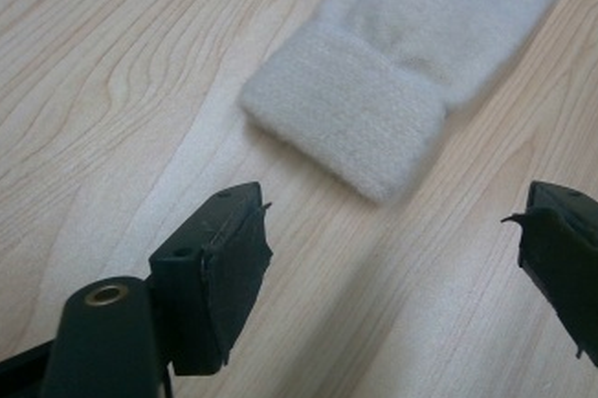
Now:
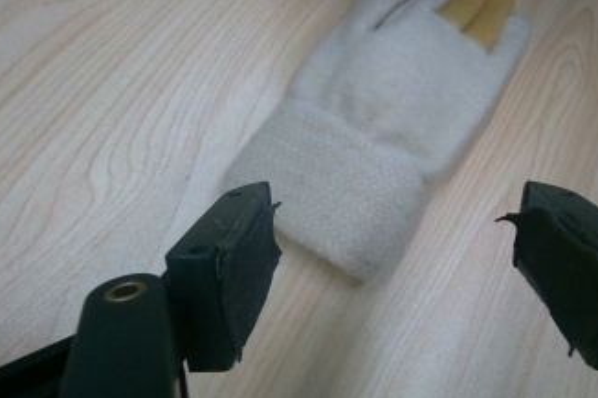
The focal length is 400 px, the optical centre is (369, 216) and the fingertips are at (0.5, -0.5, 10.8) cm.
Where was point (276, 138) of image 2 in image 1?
[296, 55]
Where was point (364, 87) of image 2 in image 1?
[389, 7]
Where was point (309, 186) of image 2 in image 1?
[326, 100]
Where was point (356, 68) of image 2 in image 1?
out of view
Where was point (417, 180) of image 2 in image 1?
[438, 107]
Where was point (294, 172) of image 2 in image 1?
[312, 87]
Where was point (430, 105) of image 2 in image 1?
[456, 34]
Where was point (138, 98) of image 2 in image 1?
[162, 15]
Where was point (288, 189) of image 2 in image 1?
[305, 103]
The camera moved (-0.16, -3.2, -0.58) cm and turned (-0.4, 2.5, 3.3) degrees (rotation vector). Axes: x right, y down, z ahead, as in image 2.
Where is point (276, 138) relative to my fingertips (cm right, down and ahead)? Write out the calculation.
In image 1: (296, 55)
Lens distortion: small
Without the rotation = (296, 55) rotated by (0.4, -2.5, -3.3) degrees = (268, 55)
Disparity in y = 55 - 138 = -83 px
Pixels from centre = 55 - 216 = -161 px
Depth = (focal length * move down - pixels from centre * move ahead) / disparity = (400 * (-3.2) - (-161) * (-0.58)) / (-83) = (-1280 - 93.38) / (-83) = -1373.38 / (-83) = 16.5 cm
Right of the camera = (x - centre x) * depth / focal length = (276 - 369) * 16.5 / 400 = -3.8 cm
Down from the camera = (y - centre y) * depth / focal length = (138 - 216) * 16.5 / 400 = -3.2 cm
Offset = (right, down, depth) - fingertips = (-3.8, -3.2, 16.5) - (0.5, -0.5, 10.8) = (-4.3, -2.7, 5.7) cm
Would the fingertips close on that exact spot? no
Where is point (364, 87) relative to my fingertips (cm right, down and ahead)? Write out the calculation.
In image 1: (389, 7)
Lens distortion: small
Without the rotation = (389, 7) rotated by (0.4, -2.5, -3.3) degrees = (359, 3)
Disparity in y = 3 - 87 = -84 px
Pixels from centre = 3 - 216 = -213 px
Depth = (focal length * move down - pixels from centre * move ahead) / disparity = (400 * (-3.2) - (-213) * (-0.58)) / (-84) = (-1280 - 123.54) / (-84) = -1403.54 / (-84) = 16.7 cm
Right of the camera = (x - centre x) * depth / focal length = (364 - 369) * 16.7 / 400 = -0.2 cm
Down from the camera = (y - centre y) * depth / focal length = (87 - 216) * 16.7 / 400 = -5.4 cm
Offset = (right, down, depth) - fingertips = (-0.2, -5.4, 16.7) - (0.5, -0.5, 10.8) = (-0.7, -4.9, 5.9) cm
Would the fingertips close on that exact spot? no
